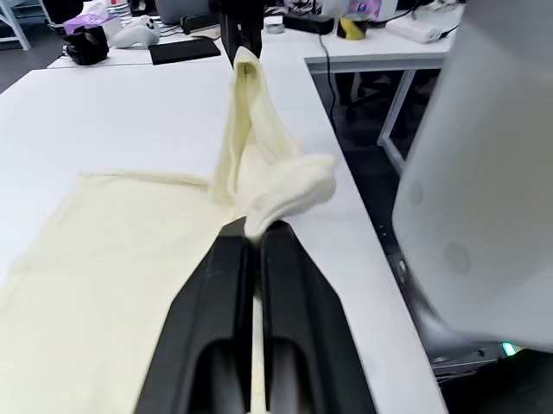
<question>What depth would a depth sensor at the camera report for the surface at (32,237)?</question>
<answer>~12.7 inches</answer>
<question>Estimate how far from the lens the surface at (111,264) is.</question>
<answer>~11.7 inches</answer>
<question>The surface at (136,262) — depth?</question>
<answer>~11.7 inches</answer>
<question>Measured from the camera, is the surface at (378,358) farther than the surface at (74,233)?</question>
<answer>Nope</answer>
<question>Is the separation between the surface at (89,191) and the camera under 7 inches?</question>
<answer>Nope</answer>
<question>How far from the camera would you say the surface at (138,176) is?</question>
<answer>~15.7 inches</answer>
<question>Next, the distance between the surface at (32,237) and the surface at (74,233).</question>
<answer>~2.0 inches</answer>
